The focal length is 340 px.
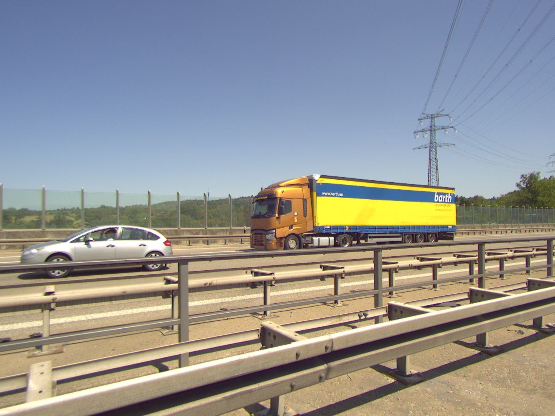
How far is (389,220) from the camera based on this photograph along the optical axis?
22.5 meters

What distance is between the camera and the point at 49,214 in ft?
63.3

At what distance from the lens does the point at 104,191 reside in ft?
69.3

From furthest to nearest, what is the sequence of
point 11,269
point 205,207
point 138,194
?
point 205,207, point 138,194, point 11,269

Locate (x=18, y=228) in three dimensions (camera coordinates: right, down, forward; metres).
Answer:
(-14.43, 1.09, 18.36)

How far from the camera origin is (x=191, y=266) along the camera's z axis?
1107 cm

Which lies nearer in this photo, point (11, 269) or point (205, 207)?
point (11, 269)

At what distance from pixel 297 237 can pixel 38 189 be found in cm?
1504

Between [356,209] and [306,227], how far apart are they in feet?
12.9

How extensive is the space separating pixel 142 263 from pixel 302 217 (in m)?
9.99

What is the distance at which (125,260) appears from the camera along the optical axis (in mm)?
10214

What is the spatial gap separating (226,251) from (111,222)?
1266cm

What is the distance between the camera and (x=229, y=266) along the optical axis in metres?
10.9

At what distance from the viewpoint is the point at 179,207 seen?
2353 centimetres

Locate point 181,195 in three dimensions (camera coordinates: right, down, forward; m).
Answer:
(-6.76, -0.87, 23.87)

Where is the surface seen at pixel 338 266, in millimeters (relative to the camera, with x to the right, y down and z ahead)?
(1014, 932, 5720)

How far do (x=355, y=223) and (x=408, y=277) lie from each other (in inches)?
478

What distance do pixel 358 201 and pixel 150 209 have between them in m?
13.5

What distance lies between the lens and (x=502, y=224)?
49169mm

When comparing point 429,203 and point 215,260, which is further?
point 429,203

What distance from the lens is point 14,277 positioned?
872cm

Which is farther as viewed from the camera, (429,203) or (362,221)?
(429,203)

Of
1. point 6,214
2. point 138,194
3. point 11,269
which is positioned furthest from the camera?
point 138,194
